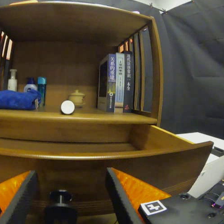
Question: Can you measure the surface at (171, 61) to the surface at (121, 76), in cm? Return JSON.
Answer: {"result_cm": 109.1}

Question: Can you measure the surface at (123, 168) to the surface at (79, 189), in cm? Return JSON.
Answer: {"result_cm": 5.9}

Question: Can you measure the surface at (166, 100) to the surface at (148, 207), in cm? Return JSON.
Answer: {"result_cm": 136.6}

